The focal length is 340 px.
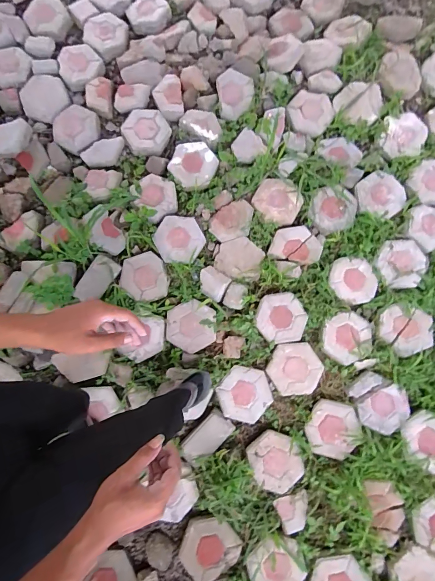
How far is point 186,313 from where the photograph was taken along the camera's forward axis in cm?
136.9

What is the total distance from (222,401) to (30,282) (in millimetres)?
870

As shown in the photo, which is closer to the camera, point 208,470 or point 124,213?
point 208,470

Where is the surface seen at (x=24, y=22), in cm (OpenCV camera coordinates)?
(-91.0, -126.2, 159.0)

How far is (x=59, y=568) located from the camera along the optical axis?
0.355m

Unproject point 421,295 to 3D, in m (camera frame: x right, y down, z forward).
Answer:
(0.827, 0.021, 1.382)

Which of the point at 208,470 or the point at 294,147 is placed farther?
the point at 294,147

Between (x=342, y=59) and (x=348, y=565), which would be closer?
(x=348, y=565)

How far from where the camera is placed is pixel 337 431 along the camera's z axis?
4.121 feet

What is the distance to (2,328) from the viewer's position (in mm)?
396

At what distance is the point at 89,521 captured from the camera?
0.388 metres

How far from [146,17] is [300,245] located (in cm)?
132.9

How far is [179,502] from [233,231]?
1063 millimetres

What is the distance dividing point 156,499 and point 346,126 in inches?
63.79

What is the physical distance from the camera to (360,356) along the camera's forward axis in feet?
4.352

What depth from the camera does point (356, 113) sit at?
4.994ft

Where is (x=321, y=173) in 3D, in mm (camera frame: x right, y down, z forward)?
(453, -513, 1493)

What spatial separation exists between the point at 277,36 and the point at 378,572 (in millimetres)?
2280

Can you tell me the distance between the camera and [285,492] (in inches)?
47.92

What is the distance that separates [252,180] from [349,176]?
42.7 cm

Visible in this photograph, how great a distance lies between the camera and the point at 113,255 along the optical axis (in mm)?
1397
